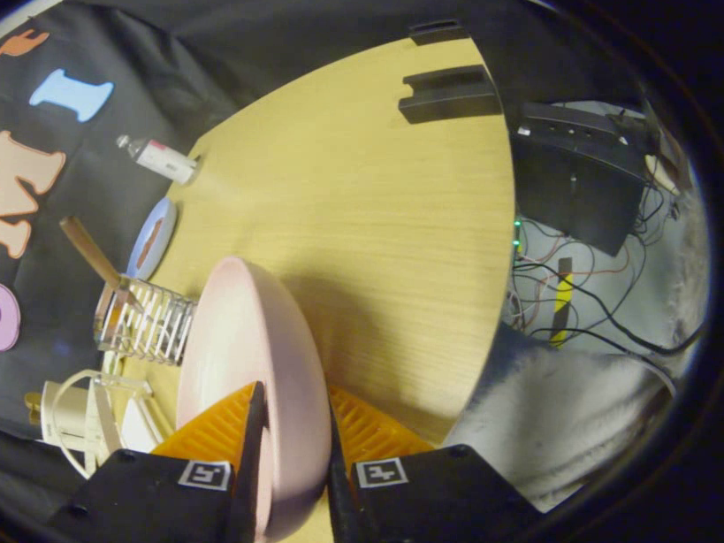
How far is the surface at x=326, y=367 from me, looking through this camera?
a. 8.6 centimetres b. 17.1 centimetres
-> b
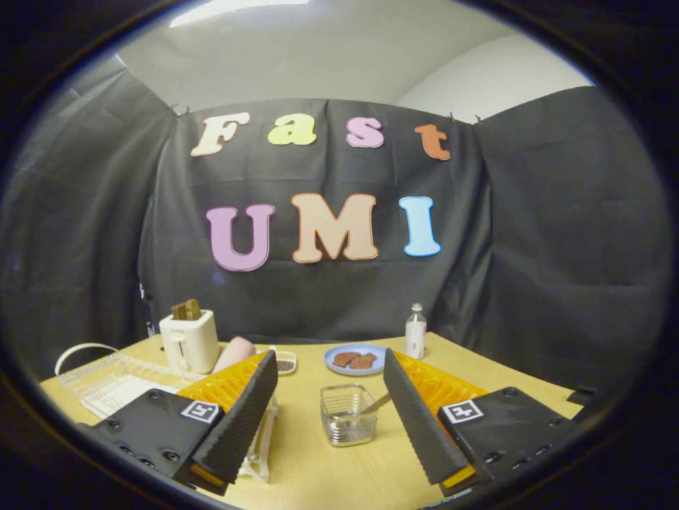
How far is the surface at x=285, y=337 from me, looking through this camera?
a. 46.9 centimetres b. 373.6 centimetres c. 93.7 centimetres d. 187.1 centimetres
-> c
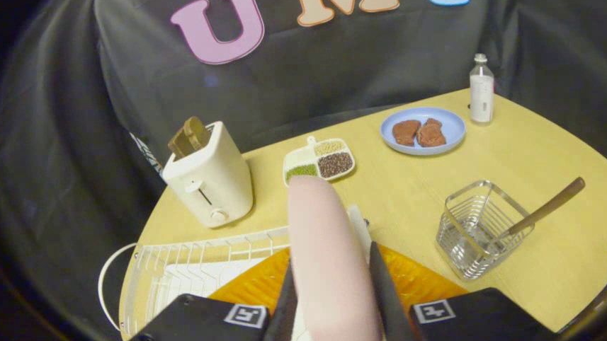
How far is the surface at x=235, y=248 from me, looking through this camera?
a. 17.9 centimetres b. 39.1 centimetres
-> b
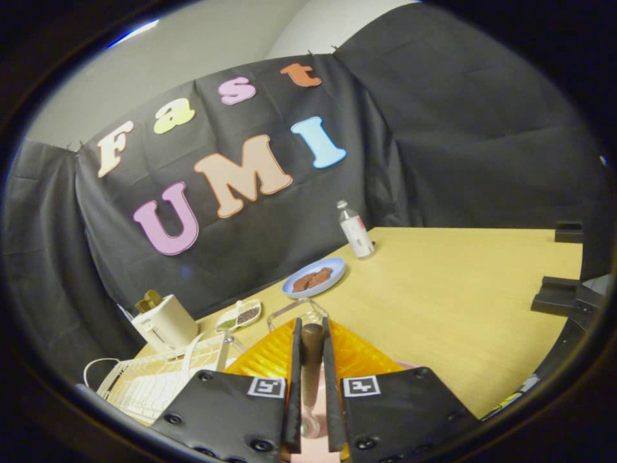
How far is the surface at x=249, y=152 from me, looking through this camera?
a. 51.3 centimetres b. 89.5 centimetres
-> b
